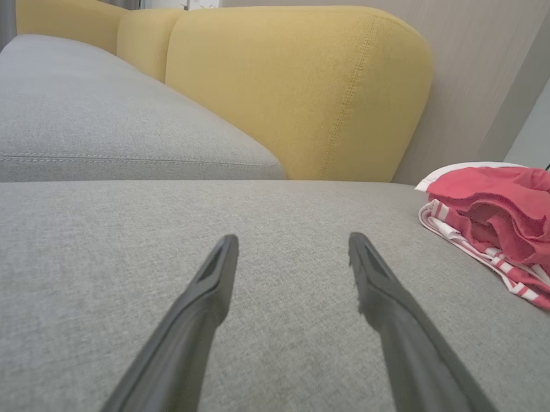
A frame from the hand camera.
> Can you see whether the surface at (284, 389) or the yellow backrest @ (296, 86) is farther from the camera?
the yellow backrest @ (296, 86)
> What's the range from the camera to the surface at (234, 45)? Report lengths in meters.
0.838 meters
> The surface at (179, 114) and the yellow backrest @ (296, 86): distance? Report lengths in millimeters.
257 millimeters
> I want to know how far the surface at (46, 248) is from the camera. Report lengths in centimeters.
14.2 centimeters
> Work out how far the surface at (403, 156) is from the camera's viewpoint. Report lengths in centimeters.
73.1 centimeters
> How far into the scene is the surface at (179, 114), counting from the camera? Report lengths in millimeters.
576 millimeters
